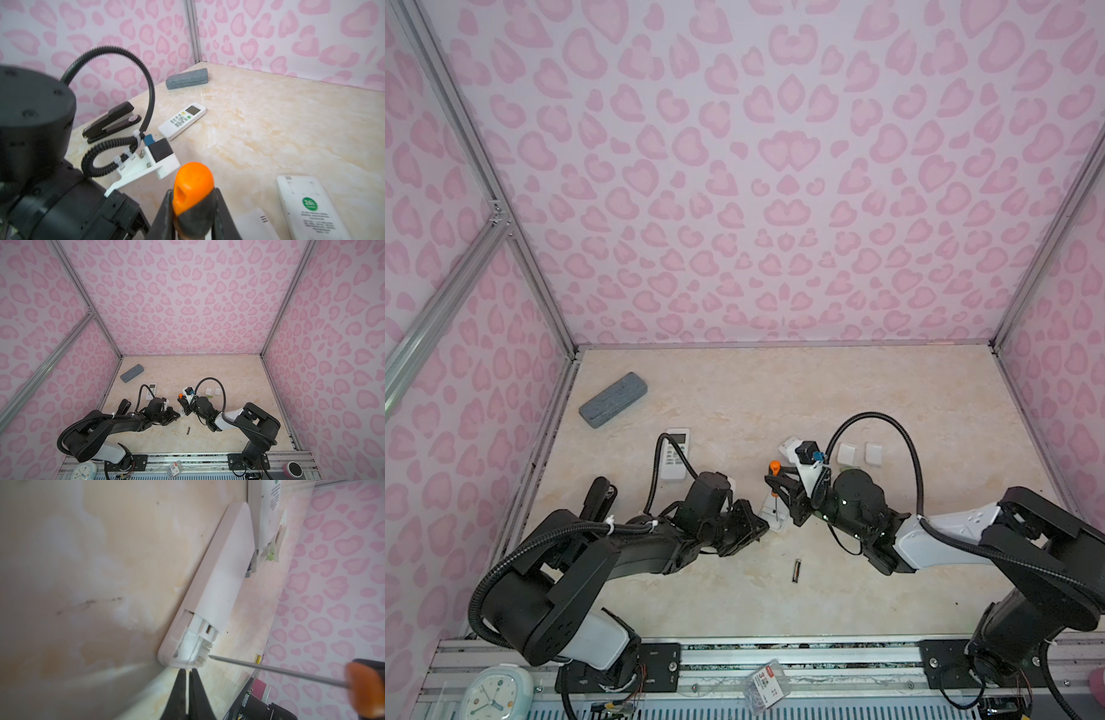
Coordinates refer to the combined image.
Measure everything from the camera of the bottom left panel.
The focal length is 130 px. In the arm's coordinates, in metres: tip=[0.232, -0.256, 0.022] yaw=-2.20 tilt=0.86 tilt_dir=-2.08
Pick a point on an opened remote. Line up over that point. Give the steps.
Opened remote: pixel (219, 579)
Spot straight below the gripper: (170, 665)
Gap right in the image ≈ 0.034 m
Gap up in the image ≈ 0.060 m
Image right, in the arm's axes = (cos(yaw), sin(yaw)) = (cos(-2.20), sin(-2.20)) = (-0.589, -0.808)
Image up, in the arm's axes = (-sin(yaw), cos(yaw)) = (0.808, -0.589)
Move = gap right × image right + gap up × image up = 0.034 × (-0.589, -0.808) + 0.060 × (0.808, -0.589) = (0.028, -0.063) m
New position = tip + move = (0.232, -0.256) + (0.028, -0.063) = (0.260, -0.319) m
Length of the move = √(0.028² + (-0.063)²) = 0.069 m
Already lined up (within 0.02 m)? 0.069 ≥ 0.02, so no
